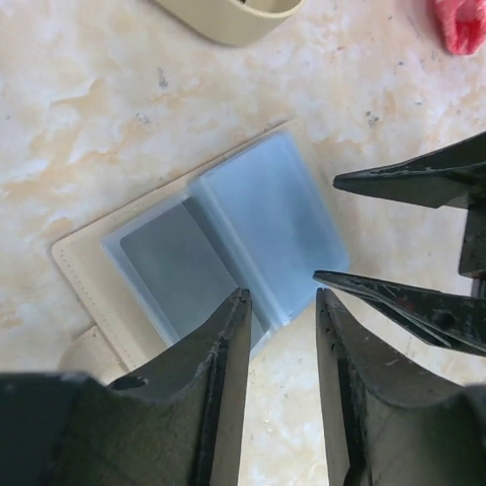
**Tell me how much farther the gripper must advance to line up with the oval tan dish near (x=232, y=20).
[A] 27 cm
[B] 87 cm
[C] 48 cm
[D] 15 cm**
D

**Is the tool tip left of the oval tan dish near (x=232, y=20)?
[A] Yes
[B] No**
B

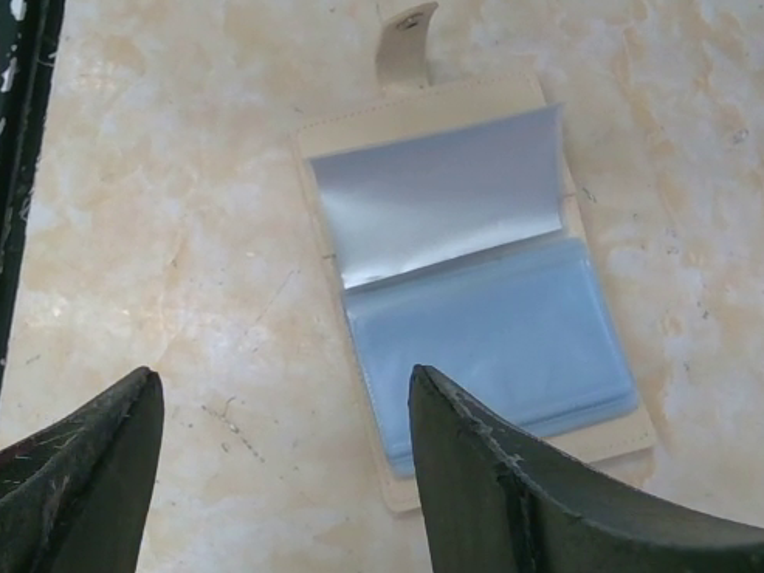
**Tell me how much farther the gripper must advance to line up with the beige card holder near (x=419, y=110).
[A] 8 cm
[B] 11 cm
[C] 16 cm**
C

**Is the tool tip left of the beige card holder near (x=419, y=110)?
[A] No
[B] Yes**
B

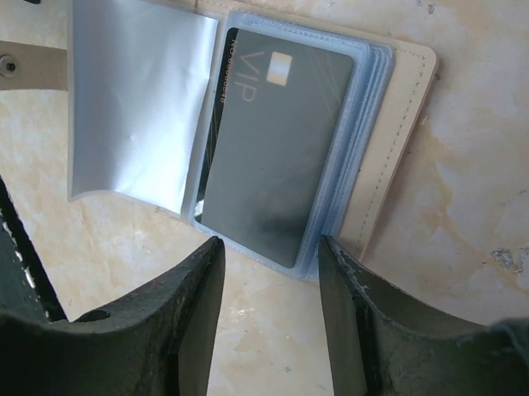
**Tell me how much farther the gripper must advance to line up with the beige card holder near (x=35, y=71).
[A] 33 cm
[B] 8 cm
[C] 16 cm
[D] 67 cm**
B

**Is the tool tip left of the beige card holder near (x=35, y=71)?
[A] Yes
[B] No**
B

